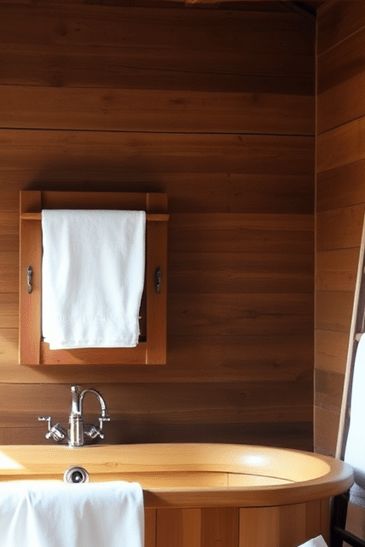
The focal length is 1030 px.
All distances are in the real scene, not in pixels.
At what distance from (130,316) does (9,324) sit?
47cm

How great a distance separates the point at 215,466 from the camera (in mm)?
3784

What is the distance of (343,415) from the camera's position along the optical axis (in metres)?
3.53

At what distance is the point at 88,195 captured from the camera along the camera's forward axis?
3.91 meters

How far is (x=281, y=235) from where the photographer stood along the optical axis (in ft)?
13.7

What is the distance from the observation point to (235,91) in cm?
411

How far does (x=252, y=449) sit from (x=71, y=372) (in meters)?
0.75

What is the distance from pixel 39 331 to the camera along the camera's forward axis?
3.86 meters

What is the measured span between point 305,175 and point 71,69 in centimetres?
103

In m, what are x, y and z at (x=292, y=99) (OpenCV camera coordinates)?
(0.44, -0.69, 4.18)

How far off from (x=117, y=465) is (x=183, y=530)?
2.82ft

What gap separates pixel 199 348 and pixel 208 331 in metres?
0.08

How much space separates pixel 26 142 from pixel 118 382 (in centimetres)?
98

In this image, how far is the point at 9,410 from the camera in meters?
3.88

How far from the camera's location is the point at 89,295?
12.5 ft

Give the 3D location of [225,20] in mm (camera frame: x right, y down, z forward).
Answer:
(166, -996, 4108)

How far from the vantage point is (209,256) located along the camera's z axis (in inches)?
161

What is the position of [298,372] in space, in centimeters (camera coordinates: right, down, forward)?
(46, 40, 416)
